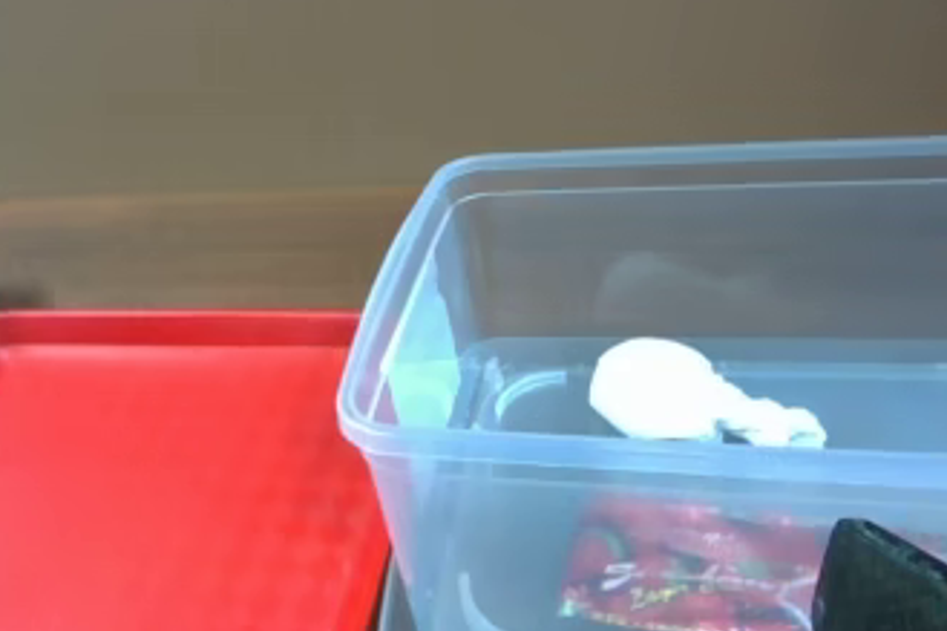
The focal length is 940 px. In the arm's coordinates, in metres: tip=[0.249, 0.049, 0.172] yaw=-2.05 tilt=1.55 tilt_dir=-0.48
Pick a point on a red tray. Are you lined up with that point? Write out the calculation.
Red tray: pixel (93, 482)
Where the gripper would land if lowered vertically: below the image
Gap right in the image: about -0.149 m
Gap up in the image: about 0.244 m
Image right, in the arm's axes = (cos(yaw), sin(yaw)) = (cos(-2.05), sin(-2.05)) = (-0.461, -0.887)
Image up, in the arm's axes = (-sin(yaw), cos(yaw)) = (0.887, -0.461)
Move = gap right * image right + gap up * image up = -0.149 * (-0.461, -0.887) + 0.244 * (0.887, -0.461) = (0.285, 0.020) m
Goal = tip + move = (0.249, 0.049) + (0.285, 0.020) = (0.534, 0.069) m
Length of the move = sqrt(0.285^2 + 0.020^2) = 0.286 m
Lined up (within 0.02 m)? 0.286 >= 0.02, so no
